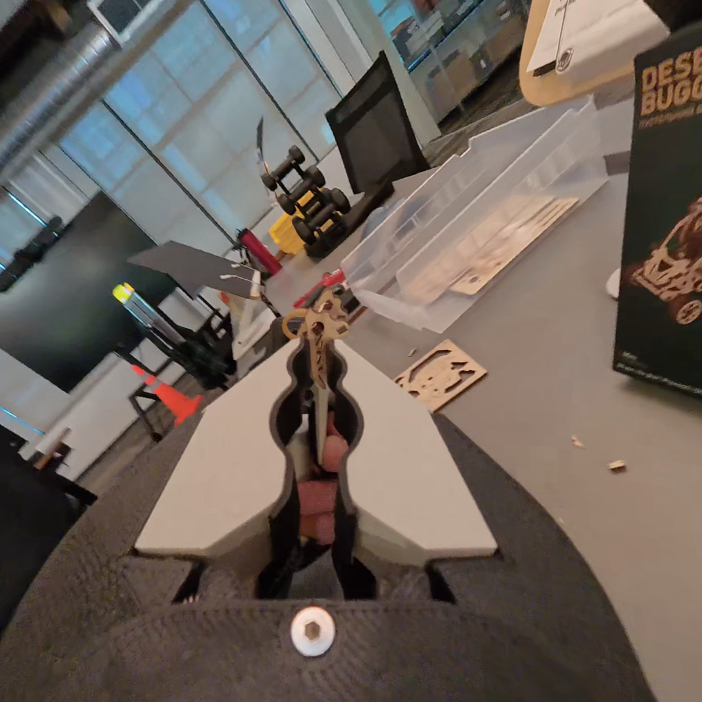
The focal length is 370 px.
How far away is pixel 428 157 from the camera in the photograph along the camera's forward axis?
446.6 cm

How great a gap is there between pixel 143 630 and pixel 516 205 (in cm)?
48.9

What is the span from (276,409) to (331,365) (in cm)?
3.6

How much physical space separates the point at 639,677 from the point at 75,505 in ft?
1.58

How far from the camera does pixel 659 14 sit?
20.6 centimetres

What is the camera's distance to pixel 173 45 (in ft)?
13.71

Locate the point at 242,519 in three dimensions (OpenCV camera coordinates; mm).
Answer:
(-21, 31, 64)

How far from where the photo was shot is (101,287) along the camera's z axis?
3230 millimetres

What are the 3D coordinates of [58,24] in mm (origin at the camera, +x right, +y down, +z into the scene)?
(-2669, -2921, 3318)

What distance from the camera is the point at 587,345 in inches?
12.59

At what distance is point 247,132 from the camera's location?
15.242 feet

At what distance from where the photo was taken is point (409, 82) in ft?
15.55

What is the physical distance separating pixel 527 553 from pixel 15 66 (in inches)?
208.59

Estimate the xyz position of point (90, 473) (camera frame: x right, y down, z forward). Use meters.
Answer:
(-3.189, 1.503, 4.068)

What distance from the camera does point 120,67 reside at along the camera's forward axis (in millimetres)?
3990

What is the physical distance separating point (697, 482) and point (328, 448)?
0.20 metres

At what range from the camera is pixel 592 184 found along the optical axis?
1.559 ft

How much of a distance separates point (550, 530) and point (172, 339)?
1951 mm
